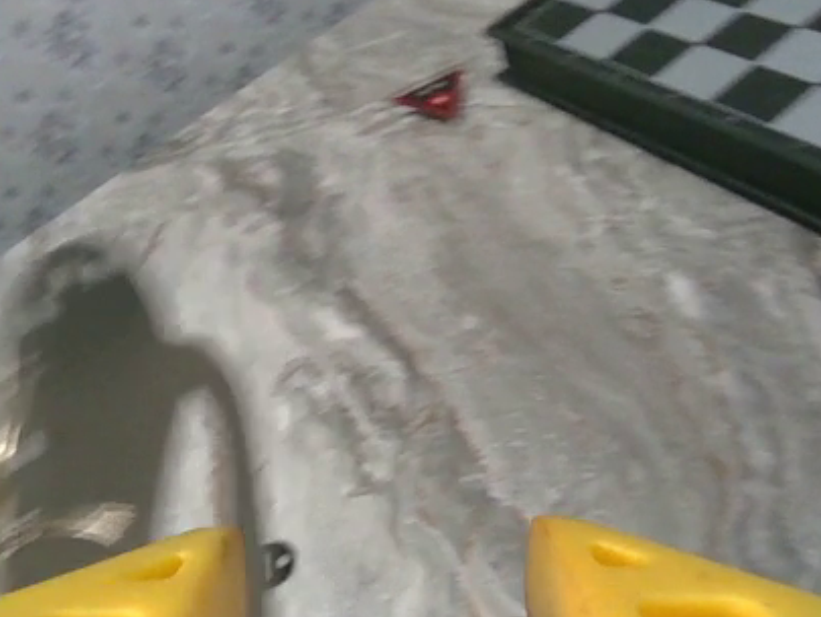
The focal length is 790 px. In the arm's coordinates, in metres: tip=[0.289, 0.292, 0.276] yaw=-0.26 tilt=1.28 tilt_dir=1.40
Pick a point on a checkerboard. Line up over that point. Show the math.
Checkerboard: at (819, 76)
Going straight down, the gripper lands: below the picture
Gap right in the picture: about 0.195 m
Gap up in the picture: about 0.338 m
Picture right, in the arm's axes = (cos(yaw), sin(yaw)) = (cos(-0.26), sin(-0.26)) = (0.966, -0.257)
Picture up, in the arm's axes = (-sin(yaw), cos(yaw)) = (0.257, 0.966)
Move = gap right * picture right + gap up * picture up = 0.195 * (0.966, -0.257) + 0.338 * (0.257, 0.966) = (0.275, 0.276) m
New position = tip + move = (0.289, 0.292) + (0.275, 0.276) = (0.564, 0.568) m
Length of the move = sqrt(0.275^2 + 0.276^2) = 0.390 m
Lined up to begin with (within 0.02 m)? 0.390 >= 0.02, so no
